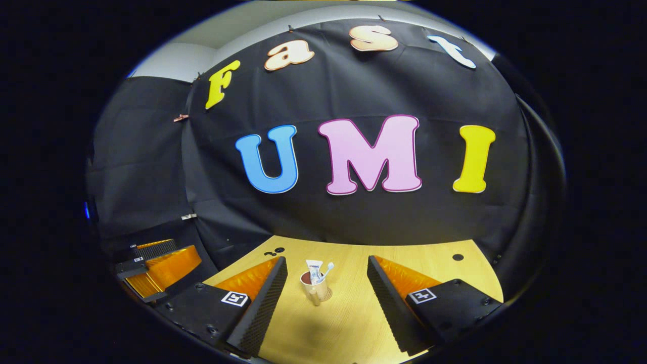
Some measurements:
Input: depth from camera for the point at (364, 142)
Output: 52.4 cm
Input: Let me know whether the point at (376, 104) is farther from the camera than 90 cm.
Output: no
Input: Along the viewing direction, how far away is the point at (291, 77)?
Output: 49.5 cm
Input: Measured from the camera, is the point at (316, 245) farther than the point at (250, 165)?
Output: yes
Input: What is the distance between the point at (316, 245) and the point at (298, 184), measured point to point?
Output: 38.1 cm
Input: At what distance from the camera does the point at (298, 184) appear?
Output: 65.9 cm
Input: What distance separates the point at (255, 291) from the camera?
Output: 7.8 cm
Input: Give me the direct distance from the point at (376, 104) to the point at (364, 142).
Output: 15.9 cm
